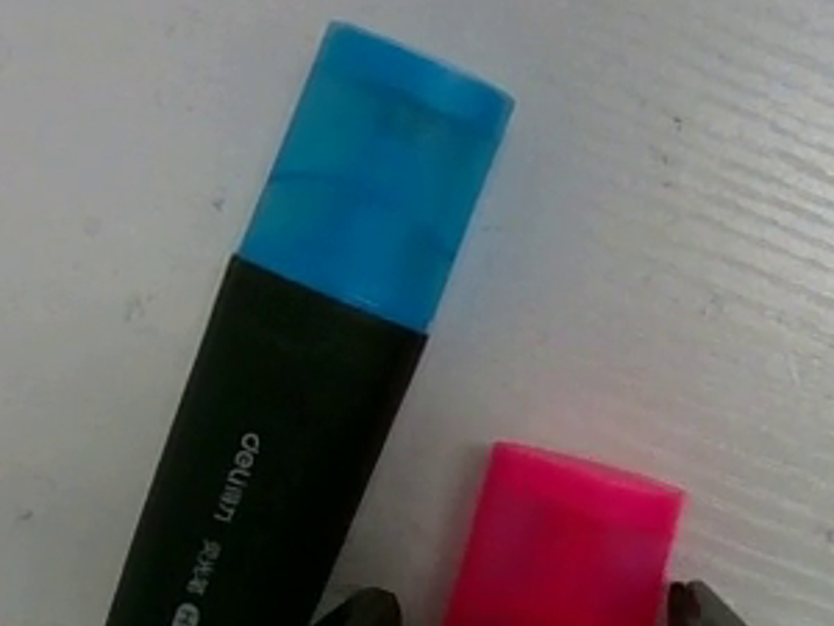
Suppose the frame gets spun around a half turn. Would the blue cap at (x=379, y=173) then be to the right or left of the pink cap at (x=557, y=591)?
Right
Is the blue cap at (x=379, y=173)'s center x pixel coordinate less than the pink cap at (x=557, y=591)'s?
Yes
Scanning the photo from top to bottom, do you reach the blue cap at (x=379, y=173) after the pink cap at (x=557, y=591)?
No
